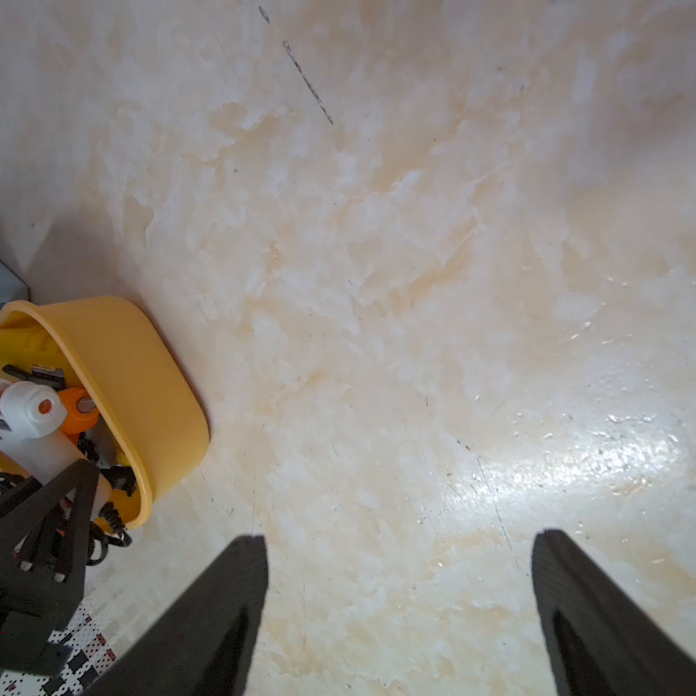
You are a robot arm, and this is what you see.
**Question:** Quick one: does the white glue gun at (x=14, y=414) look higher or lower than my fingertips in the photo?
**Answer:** Higher

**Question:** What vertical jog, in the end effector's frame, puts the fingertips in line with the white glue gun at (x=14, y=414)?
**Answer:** Down 0.061 m

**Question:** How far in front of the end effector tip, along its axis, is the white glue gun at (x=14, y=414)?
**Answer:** Approx. 0.139 m

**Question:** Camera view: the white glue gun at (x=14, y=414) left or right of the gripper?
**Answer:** Left

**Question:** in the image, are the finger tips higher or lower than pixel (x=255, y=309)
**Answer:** Lower

